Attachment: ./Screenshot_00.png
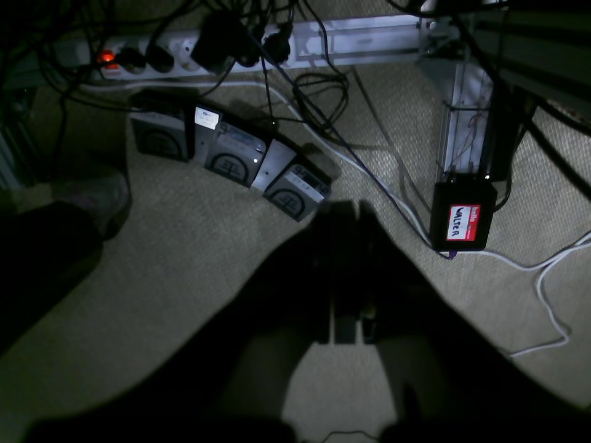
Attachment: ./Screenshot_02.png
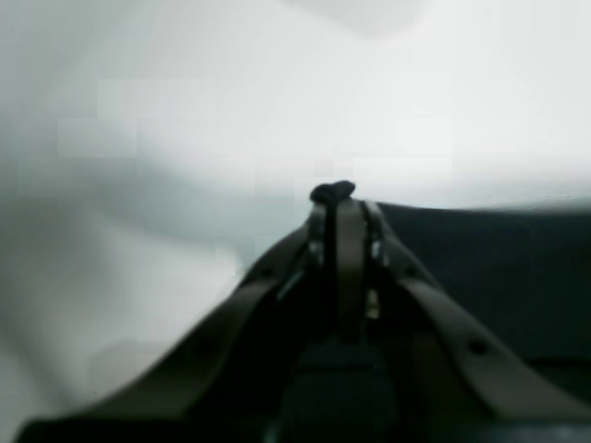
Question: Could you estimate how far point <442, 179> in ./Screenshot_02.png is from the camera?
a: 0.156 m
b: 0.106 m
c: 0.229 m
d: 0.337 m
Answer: c

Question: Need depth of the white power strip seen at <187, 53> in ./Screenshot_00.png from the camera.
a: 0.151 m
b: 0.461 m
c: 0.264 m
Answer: b

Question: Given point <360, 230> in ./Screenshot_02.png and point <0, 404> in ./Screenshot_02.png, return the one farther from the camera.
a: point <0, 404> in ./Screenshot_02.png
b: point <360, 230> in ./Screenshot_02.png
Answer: a

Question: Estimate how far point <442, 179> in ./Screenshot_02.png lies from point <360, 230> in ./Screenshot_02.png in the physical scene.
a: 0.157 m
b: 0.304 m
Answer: a

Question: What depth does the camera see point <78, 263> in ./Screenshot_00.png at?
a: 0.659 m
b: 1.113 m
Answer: a

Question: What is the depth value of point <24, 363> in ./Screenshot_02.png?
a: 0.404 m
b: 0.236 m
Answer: b

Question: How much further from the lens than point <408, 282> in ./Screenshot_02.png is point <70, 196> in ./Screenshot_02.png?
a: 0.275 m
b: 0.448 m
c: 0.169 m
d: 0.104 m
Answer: c

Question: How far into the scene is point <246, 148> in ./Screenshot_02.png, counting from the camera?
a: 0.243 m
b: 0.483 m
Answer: a

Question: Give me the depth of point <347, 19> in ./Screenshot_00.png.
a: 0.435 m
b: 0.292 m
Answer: a

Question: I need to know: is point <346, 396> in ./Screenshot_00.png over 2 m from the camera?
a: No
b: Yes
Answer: a

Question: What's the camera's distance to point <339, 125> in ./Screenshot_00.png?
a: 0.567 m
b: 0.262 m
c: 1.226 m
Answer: a

